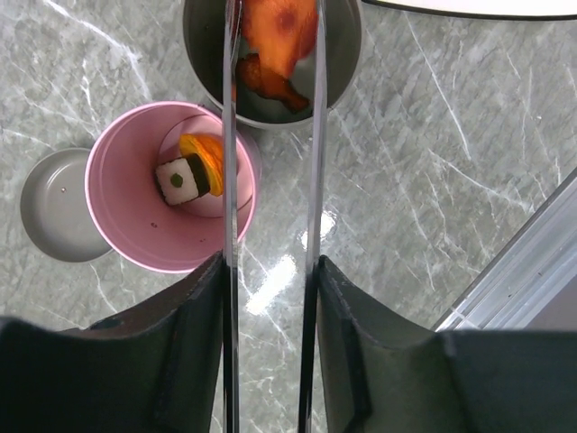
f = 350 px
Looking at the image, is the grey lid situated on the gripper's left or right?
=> left
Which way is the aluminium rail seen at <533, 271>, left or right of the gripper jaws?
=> right
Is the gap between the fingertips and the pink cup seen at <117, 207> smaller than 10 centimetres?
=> no
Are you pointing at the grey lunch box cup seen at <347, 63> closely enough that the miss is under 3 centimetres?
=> no
